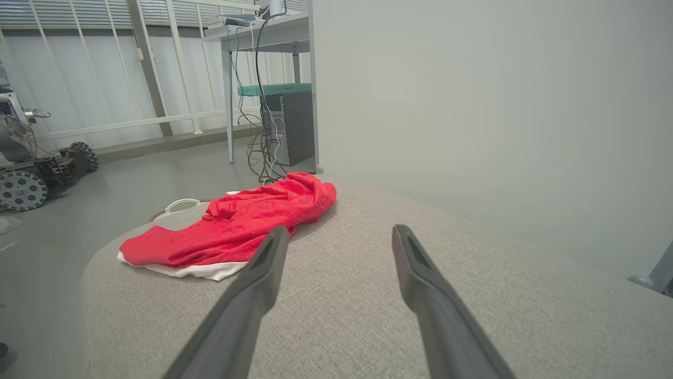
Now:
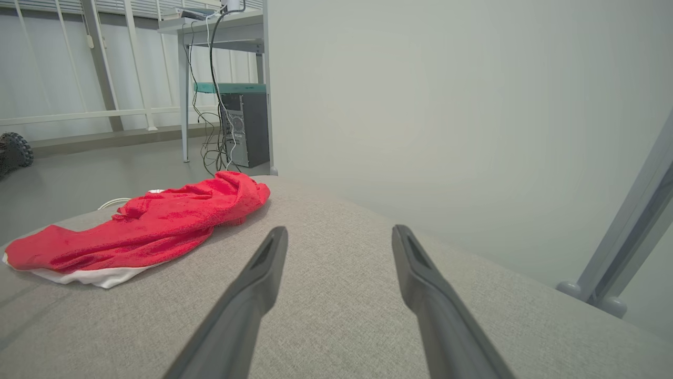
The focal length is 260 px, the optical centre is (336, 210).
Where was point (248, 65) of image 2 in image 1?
[283, 65]
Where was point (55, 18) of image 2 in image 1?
[110, 34]
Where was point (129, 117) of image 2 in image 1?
[177, 123]
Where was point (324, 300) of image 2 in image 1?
hidden
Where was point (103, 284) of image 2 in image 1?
[214, 277]
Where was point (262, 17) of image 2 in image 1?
[306, 19]
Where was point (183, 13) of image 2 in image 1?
[226, 21]
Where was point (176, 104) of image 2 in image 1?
[220, 108]
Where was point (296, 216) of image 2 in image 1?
[364, 213]
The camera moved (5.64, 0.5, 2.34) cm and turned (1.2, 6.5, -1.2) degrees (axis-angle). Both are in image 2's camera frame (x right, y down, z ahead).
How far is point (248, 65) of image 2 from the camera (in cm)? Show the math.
Same point in image 1: (283, 65)
Lens distortion: small
Without the rotation = (283, 65) rotated by (-1.2, -6.5, 1.2) degrees = (255, 67)
Shift in x = 255 - 248 = 7 px, too small to triangulate
Depth by eye ~ 210.2 cm
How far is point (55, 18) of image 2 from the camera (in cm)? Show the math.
Same point in image 1: (110, 34)
Lens distortion: too large to triangulate
Depth by eye ~ 129.8 cm
